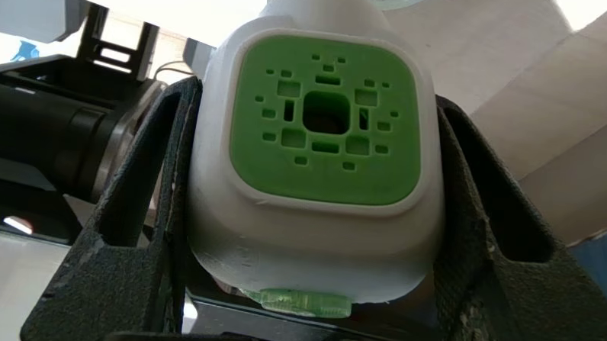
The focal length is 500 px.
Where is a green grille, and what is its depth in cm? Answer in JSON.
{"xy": [325, 119], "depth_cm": 10.9}
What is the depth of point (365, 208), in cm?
9.5
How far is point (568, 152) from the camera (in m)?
1.416
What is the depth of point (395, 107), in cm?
10.4
